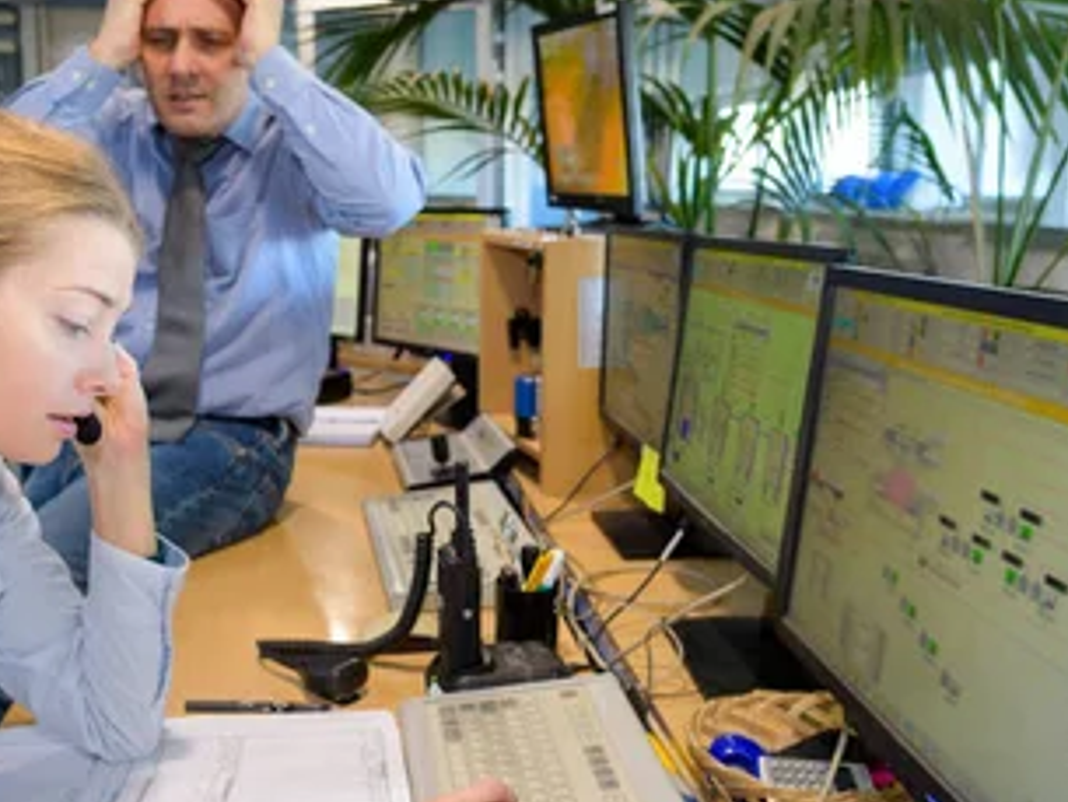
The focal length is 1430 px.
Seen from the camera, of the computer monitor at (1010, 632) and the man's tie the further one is the man's tie.
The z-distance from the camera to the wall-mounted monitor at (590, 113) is 2.07 metres.
